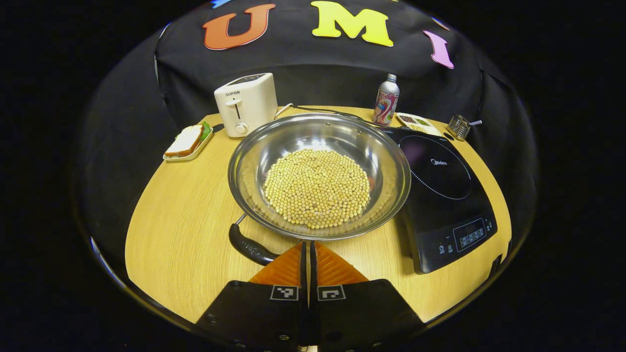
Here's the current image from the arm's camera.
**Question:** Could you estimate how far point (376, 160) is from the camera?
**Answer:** That's 10.4 inches.

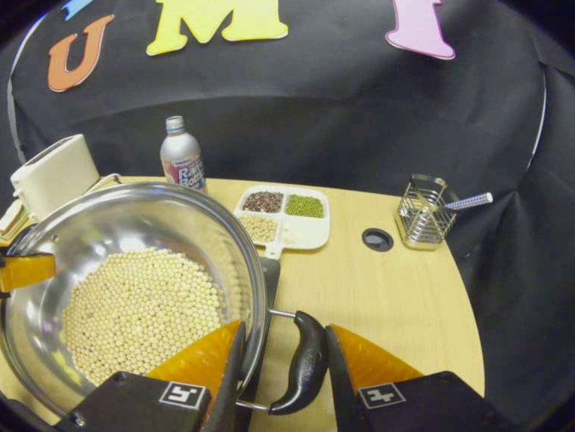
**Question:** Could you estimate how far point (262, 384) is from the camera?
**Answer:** That's 7.1 inches.

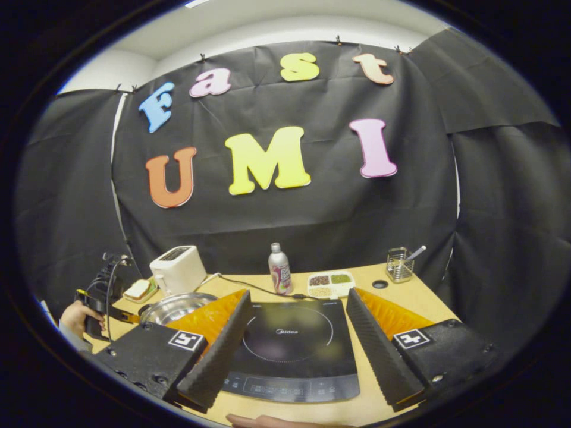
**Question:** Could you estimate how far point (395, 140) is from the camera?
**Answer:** That's 26.6 inches.

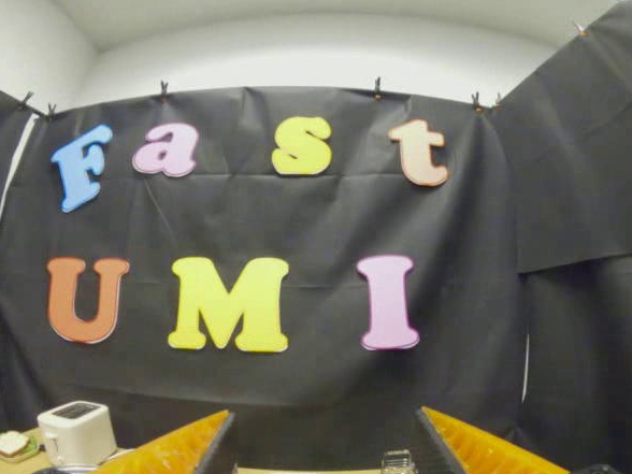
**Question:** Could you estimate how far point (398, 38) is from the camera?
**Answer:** That's 59.1 inches.

